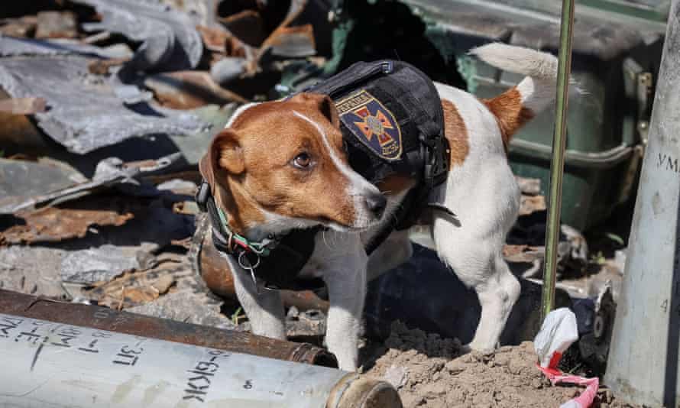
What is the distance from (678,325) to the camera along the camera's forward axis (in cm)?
318

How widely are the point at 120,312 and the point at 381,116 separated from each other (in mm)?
1231

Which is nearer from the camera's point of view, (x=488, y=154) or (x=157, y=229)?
(x=488, y=154)

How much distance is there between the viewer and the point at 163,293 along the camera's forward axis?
4422 mm

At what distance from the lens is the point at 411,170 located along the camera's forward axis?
335 centimetres

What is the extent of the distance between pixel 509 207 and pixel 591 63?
2.04 metres

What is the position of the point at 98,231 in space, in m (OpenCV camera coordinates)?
(-1.36, 0.16, 4.84)

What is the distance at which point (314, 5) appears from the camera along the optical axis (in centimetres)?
773

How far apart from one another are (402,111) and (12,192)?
2795mm

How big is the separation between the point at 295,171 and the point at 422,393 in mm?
957

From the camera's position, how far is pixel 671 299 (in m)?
3.17

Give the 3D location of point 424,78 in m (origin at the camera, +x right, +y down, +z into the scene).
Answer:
(0.35, -0.52, 3.55)

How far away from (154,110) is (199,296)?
2.30 metres

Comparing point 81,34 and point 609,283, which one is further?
point 81,34

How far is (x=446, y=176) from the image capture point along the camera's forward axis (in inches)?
137

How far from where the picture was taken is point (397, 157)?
3297 millimetres

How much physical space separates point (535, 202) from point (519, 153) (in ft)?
1.12

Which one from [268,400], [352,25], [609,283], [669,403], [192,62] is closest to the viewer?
[268,400]

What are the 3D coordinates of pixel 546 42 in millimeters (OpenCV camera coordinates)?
(1278, -1000, 5293)

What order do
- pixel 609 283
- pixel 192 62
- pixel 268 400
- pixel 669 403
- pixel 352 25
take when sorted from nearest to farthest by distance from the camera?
1. pixel 268 400
2. pixel 669 403
3. pixel 609 283
4. pixel 352 25
5. pixel 192 62

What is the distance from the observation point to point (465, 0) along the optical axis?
587cm

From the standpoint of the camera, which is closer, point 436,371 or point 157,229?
point 436,371

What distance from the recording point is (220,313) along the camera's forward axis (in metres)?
4.14
